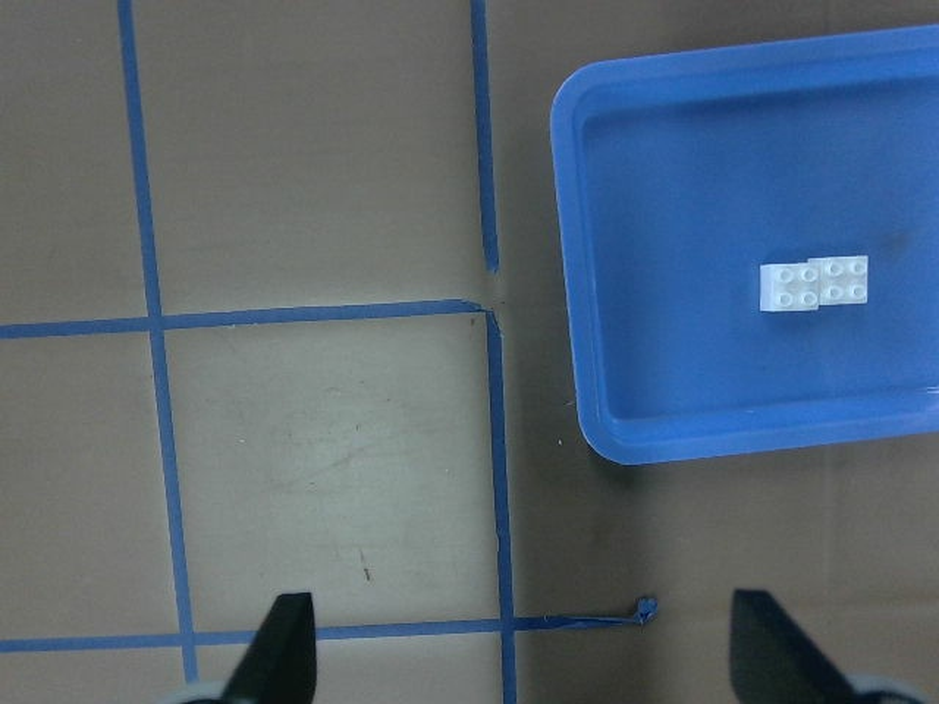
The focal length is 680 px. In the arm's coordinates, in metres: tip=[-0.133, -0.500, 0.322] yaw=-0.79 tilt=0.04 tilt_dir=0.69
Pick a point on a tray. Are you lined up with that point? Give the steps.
Tray: at (712, 165)
Where the gripper would land: (492, 402)
Gap right in the image ≈ 0.156 m
Gap up in the image ≈ 0.164 m
Image right, in the arm's axes = (cos(yaw), sin(yaw)) = (cos(-0.79), sin(-0.79)) = (0.704, -0.710)
Image up, in the arm's axes = (-sin(yaw), cos(yaw)) = (0.710, 0.704)
Move = gap right * image right + gap up * image up = 0.156 * (0.704, -0.710) + 0.164 * (0.710, 0.704) = (0.226, 0.005) m
Target = tip + move = (-0.133, -0.500) + (0.226, 0.005) = (0.093, -0.495) m
Length of the move = sqrt(0.226^2 + 0.005^2) = 0.226 m
Lined up (within 0.02 m)? 0.226 >= 0.02, so no
